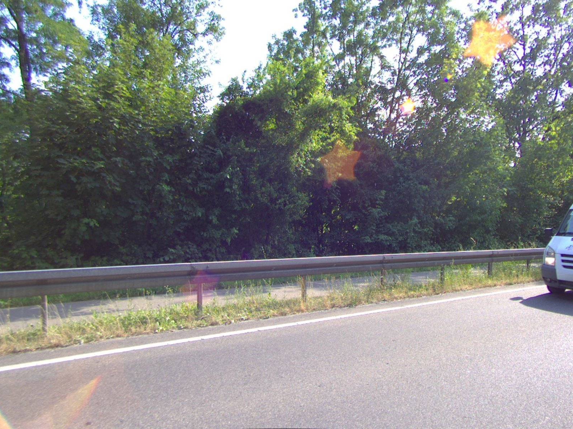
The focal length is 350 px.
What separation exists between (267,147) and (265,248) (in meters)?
2.78

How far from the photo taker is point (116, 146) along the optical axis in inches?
313

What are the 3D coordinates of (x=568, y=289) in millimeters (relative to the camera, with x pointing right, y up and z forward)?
(6276, -1606, 7835)

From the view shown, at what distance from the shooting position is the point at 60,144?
786 cm

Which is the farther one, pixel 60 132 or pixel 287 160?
pixel 287 160

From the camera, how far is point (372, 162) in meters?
13.6

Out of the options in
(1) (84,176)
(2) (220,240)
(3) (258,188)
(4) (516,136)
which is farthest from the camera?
(4) (516,136)

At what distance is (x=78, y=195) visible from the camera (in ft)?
24.9

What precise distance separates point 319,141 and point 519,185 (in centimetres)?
1222

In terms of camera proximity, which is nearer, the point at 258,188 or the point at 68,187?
the point at 68,187

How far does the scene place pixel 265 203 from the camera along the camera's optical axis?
10168mm

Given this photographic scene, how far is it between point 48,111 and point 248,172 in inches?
200

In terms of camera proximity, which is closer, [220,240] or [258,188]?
[220,240]

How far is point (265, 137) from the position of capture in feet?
32.4

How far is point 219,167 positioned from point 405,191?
7279 millimetres

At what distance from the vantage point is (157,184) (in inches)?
330

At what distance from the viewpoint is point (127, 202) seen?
9703 mm

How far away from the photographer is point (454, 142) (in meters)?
14.3

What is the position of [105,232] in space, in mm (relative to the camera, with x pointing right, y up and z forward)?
(-4547, -430, 8835)

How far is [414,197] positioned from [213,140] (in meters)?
7.81

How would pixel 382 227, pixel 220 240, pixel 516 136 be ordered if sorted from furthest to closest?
pixel 516 136, pixel 382 227, pixel 220 240

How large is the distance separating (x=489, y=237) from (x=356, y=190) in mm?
6020

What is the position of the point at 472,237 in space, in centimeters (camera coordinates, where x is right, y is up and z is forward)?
(767, -93, 1456)
